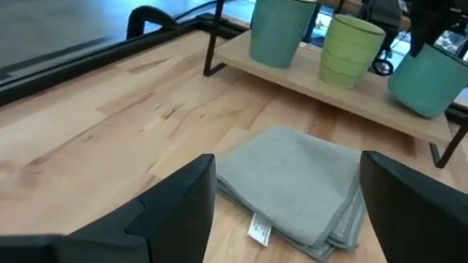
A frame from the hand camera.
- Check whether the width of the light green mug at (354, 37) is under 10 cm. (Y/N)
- Y
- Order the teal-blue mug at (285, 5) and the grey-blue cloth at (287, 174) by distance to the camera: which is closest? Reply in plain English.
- Pretty sure it's the grey-blue cloth.
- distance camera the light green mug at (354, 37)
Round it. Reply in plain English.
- Its depth is about 53 cm.
